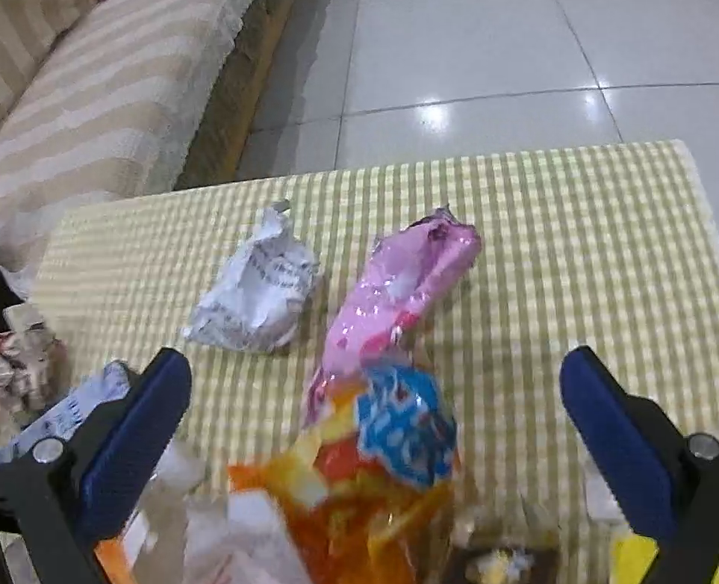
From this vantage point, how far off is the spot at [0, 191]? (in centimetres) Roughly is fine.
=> approx. 58 cm
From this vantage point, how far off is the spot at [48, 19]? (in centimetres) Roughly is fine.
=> approx. 80 cm
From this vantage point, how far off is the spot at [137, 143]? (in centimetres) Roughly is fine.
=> approx. 52 cm
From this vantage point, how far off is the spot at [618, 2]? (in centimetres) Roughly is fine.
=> approx. 93 cm
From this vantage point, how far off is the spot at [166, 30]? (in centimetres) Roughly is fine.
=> approx. 64 cm
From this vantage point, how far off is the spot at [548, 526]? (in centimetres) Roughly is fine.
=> approx. 18 cm
